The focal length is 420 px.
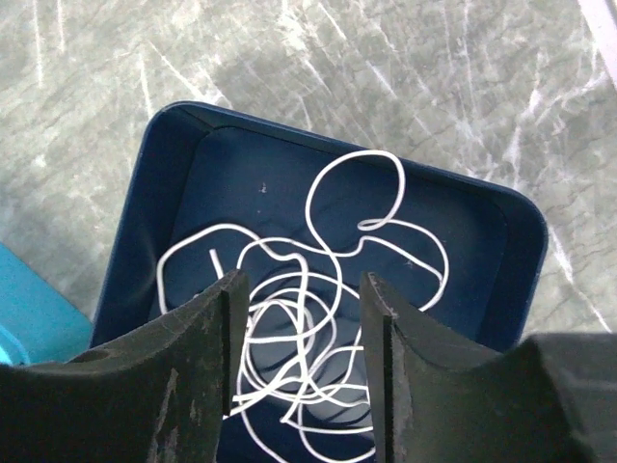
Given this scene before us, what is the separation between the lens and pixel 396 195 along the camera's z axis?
9.10 inches

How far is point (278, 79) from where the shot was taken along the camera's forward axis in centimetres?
24.3

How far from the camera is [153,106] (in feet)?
0.837

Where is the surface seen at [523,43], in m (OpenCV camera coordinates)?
(0.117, -0.102, 0.222)

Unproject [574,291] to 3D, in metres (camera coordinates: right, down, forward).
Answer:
(0.143, 0.032, 0.220)

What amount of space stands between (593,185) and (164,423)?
9.24 inches

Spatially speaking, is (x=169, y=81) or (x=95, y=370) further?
(x=169, y=81)

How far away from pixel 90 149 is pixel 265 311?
0.148m

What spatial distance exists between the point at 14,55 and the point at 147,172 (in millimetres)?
154

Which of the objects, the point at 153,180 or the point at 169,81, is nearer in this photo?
the point at 153,180

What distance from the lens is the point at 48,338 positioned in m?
0.229

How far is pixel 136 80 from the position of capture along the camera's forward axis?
10.11 inches

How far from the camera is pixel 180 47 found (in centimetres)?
25.2

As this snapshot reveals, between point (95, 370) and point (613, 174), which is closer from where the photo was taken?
point (95, 370)

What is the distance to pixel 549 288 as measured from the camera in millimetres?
222

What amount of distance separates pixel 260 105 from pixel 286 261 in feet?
0.303

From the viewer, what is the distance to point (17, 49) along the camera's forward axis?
0.269 m

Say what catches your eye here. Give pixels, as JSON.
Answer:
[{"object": "white cables", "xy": [294, 313]}]
